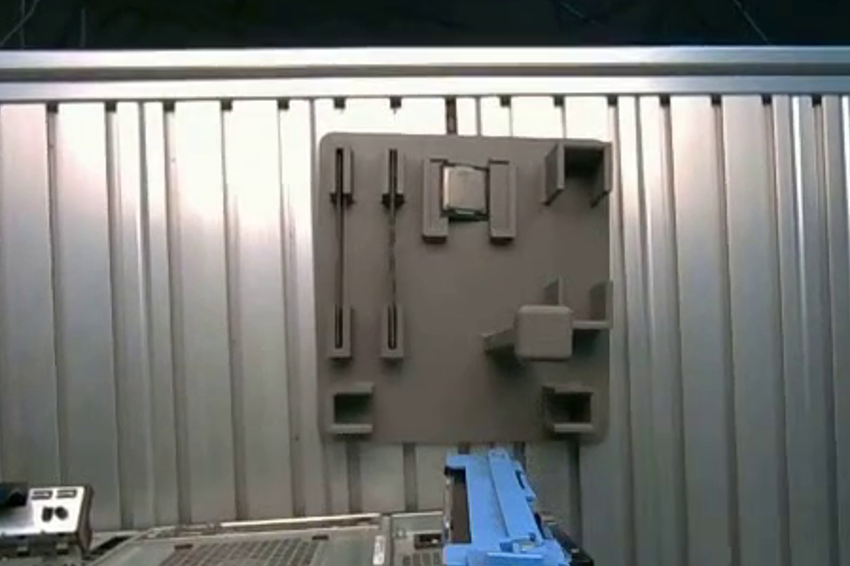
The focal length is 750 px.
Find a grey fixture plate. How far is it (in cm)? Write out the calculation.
Position in the image: (460, 288)
Opposite edges: (314, 289), (609, 296)
Span in the image = √((609 - 314)² + (296 - 289)²) = 295 px
True span ≈ 20.5 cm
Distance from the camera = focal length × true span / span in the image = 750 × 20.5 / 295 = 52.1 cm
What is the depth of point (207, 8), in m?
1.35
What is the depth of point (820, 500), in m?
0.56
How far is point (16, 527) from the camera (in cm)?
38.7
